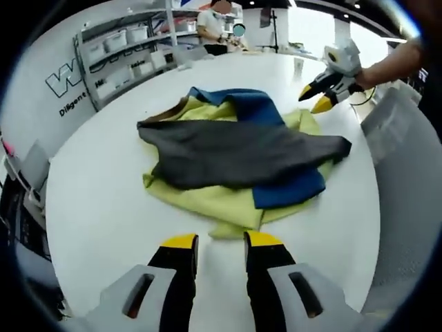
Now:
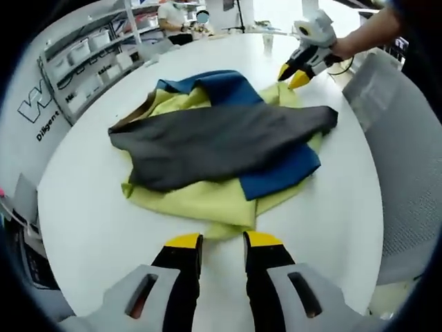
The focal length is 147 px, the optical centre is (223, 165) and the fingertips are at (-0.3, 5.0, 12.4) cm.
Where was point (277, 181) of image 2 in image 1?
[285, 197]
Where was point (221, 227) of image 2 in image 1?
[226, 227]
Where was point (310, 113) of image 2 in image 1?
[325, 141]
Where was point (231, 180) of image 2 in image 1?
[244, 189]
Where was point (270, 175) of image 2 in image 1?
[279, 190]
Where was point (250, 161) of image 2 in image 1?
[264, 175]
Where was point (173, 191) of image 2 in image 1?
[191, 190]
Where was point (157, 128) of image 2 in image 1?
[185, 132]
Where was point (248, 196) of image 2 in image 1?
[257, 205]
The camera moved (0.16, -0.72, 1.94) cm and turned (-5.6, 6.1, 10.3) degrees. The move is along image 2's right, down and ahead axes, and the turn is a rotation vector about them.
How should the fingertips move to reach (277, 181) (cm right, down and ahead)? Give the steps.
Same point in image 1: (285, 197)
Lens distortion: small
Without the rotation = (285, 197) rotated by (5.6, -6.1, -10.3) degrees = (270, 172)
Parallax in y = 172 - 181 = -9 px, too small to triangulate
Depth: about 14.1 cm
Right of the camera: about 5.4 cm
Down from the camera: about 1.6 cm
Offset = (right, down, depth) - fingertips = (5.4, 1.6, 14.1) - (-0.3, 5.0, 12.4) = (5.7, -3.4, 1.7) cm
Between the fingers? no
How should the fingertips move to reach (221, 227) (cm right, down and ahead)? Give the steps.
Same point in image 1: (226, 227)
Lens distortion: small
Without the rotation = (226, 227) rotated by (5.6, -6.1, -10.3) degrees = (220, 211)
Parallax in y = 211 - 227 = -16 px
Pixels from centre = 211 - 165 = 46 px
Depth = (focal length * move down - pixels from centre * move ahead) / parallax = (147 * (-0.72) - 46 * 1.94) / (-16) = (-105.84 - 89.24) / (-16) = -195.08 / (-16) = 12.2 cm
Right of the camera: about -0.2 cm
Down from the camera: about 5.4 cm
Offset = (right, down, depth) - fingertips = (-0.2, 5.4, 12.2) - (-0.3, 5.0, 12.4) = (0.1, 0.4, -0.2) cm
Between the fingers? yes
